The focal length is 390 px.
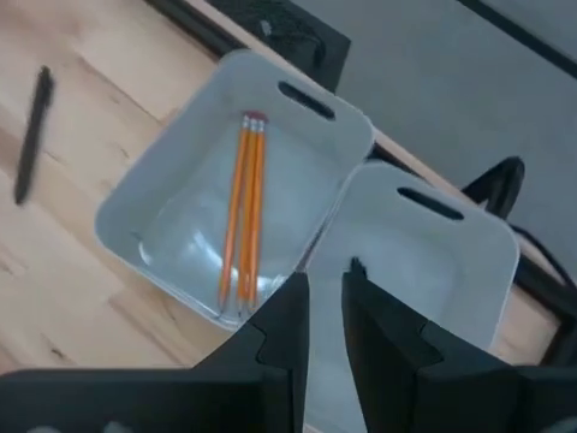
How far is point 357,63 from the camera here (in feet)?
4.712

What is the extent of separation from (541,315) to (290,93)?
29.6cm

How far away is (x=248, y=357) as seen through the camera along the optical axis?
0.201 feet

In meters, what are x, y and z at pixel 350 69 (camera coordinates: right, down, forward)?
(0.226, -0.539, 1.427)

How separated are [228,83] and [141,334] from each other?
0.732ft

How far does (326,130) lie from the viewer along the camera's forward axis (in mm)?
346

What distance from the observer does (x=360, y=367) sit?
0.287 feet

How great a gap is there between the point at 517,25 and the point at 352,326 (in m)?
1.878

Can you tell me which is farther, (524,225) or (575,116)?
(575,116)

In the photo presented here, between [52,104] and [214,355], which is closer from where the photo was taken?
[214,355]

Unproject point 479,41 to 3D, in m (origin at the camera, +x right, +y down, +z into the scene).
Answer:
(0.737, -0.677, 1.502)

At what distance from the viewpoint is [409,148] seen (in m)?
1.333

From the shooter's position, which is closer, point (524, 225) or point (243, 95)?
point (243, 95)

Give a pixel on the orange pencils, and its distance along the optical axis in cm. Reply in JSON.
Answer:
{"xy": [242, 206], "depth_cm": 35.5}

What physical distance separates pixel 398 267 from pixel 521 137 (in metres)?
1.296

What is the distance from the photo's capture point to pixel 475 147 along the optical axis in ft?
4.428

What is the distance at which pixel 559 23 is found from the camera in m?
1.564

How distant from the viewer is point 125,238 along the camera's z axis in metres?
0.304
